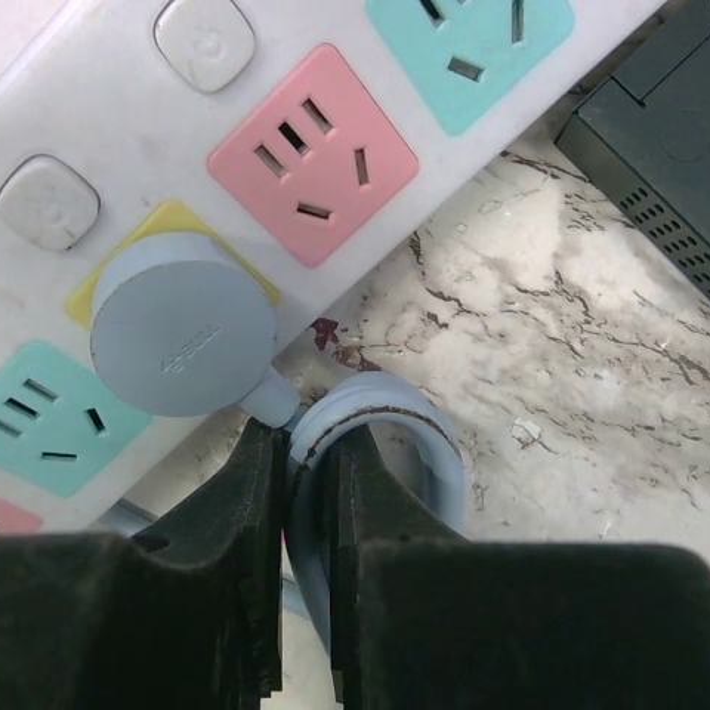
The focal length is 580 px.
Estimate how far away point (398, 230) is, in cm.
12.9
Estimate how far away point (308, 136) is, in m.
0.113
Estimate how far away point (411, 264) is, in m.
0.159
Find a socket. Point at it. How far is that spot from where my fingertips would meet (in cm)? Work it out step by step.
Where the fingertips would meet: pixel (317, 435), depth ≈ 14.9 cm
Socket: pixel (317, 159), depth ≈ 11.5 cm
Ahead = object depth - fingertip depth = 11.5 - 14.9 = -3.4 cm
Right of the fingertips ≈ 0.1 cm
Down from the fingertips ≈ -5.9 cm
Straight-line distance = sqrt(ahead^2 + right^2 + down^2) = sqrt((-3.4)^2 + 0.1^2 + (-5.9)^2) = 6.8 cm
